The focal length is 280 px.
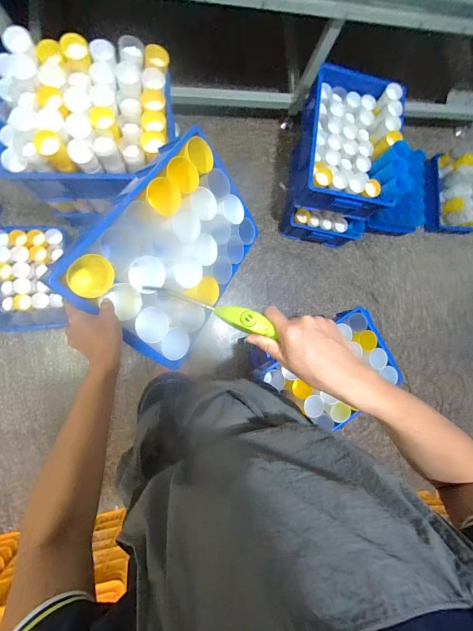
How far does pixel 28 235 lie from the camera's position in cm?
107.0

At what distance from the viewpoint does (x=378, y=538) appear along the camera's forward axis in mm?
205

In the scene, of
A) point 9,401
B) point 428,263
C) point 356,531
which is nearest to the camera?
point 356,531

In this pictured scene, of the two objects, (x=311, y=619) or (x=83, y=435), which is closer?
(x=311, y=619)

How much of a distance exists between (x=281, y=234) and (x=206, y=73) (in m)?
0.868

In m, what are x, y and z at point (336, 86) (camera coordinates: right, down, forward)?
(0.360, -0.825, 1.011)

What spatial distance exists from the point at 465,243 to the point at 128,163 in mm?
1669

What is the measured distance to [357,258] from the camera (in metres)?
1.410

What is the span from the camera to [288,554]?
189 mm

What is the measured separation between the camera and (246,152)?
4.464 feet

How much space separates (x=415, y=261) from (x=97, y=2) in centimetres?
183.1

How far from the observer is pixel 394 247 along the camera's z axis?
1437 mm

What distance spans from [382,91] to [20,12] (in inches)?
50.70

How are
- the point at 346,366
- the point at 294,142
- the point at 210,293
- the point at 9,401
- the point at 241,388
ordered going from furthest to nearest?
the point at 294,142, the point at 9,401, the point at 210,293, the point at 241,388, the point at 346,366

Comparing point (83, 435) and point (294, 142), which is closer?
point (83, 435)

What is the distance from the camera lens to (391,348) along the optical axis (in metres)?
1.422

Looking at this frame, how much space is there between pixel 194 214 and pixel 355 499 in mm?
494

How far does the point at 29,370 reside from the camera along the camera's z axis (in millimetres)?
1145

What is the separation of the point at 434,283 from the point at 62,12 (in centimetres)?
204.8

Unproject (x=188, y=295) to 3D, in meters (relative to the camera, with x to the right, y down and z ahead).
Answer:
(-0.093, -0.040, 0.544)

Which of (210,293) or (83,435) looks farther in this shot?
(210,293)

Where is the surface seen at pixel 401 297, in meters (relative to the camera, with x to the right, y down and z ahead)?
(0.855, -0.091, 1.450)

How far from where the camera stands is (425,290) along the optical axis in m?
1.467
